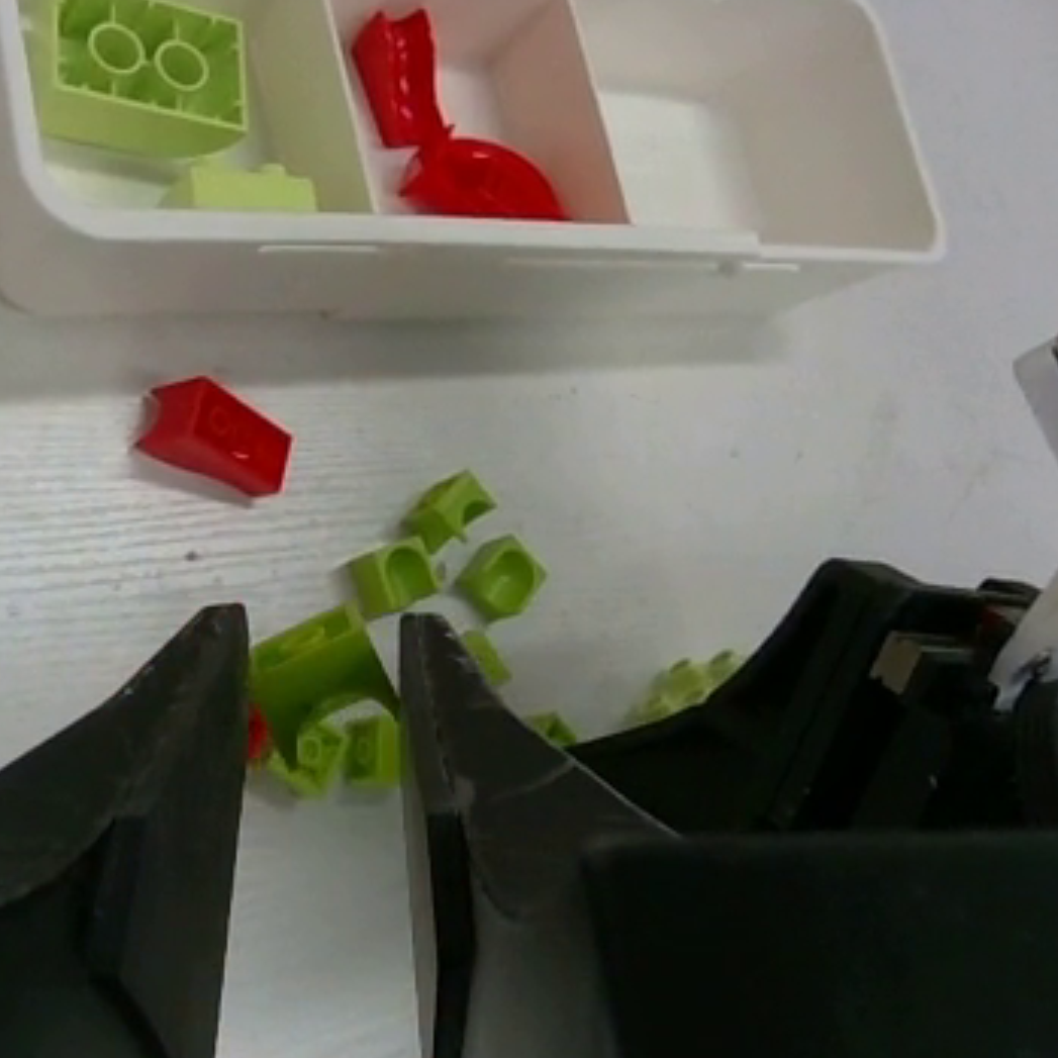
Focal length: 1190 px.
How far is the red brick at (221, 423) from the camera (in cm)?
28.8
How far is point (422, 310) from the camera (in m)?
0.324
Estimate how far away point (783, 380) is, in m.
0.414
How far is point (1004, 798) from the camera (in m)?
0.202
